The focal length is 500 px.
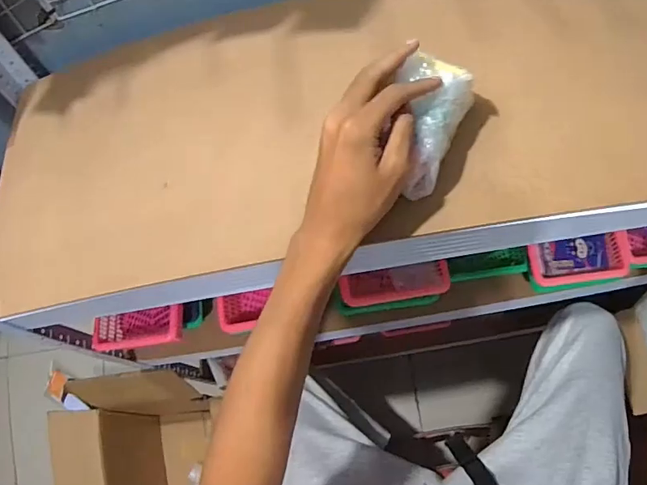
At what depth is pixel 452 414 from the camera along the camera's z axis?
39.92 inches

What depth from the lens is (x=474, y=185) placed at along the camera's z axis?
394 mm

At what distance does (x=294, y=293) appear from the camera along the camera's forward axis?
0.353 m

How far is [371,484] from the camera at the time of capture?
523mm

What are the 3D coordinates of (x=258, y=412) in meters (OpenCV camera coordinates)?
(-0.049, 0.115, 0.331)

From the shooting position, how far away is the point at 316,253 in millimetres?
355

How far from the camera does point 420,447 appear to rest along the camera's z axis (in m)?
0.976

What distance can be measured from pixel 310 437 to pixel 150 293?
0.276 metres

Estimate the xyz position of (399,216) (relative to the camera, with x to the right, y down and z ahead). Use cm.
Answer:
(6.0, -2.0, 39.2)

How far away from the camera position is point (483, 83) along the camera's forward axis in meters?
0.428

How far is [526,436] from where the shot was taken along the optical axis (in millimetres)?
536

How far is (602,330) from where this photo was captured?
0.596m

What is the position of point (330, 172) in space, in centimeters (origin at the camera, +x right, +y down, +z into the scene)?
(0.4, -4.8, 34.5)
